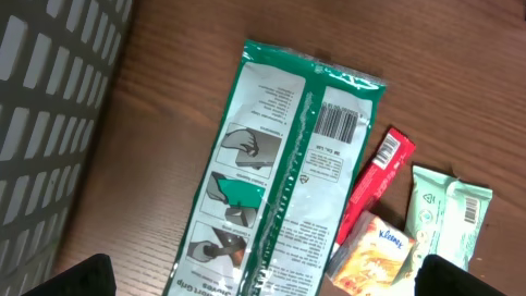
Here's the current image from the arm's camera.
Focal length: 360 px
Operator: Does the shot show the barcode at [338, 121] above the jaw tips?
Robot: Yes.
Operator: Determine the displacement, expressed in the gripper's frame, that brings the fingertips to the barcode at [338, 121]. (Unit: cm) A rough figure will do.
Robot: Right: 7 cm, down: 5 cm, forward: 24 cm.
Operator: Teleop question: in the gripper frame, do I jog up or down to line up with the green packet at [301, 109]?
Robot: Down.
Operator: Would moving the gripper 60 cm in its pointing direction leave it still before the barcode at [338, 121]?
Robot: No.
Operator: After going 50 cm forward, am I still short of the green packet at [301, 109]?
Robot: No.
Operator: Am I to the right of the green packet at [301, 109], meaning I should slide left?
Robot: No.
